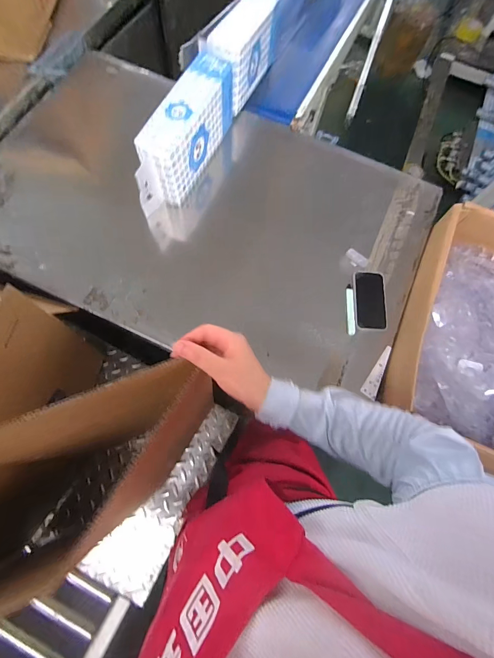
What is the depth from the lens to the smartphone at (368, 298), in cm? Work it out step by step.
Opposite edges: (367, 272), (371, 330)
True span across the line of sight ~ 13.7 cm
Span in the image = sqrt((371 - 367)**2 + (330 - 272)**2) = 58 px
Focal length ~ 320 px
Distance from the camera = focal length * true span / span in the image = 320 * 13.7 / 58 = 75.6 cm
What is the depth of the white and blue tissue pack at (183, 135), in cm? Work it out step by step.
Opposite edges: (229, 66), (140, 205)
True span across the line of sight ~ 40.4 cm
Span in the image = sqrt((229 - 140)**2 + (205 - 66)**2) = 165 px
Distance from the camera = focal length * true span / span in the image = 320 * 40.4 / 165 = 78.4 cm
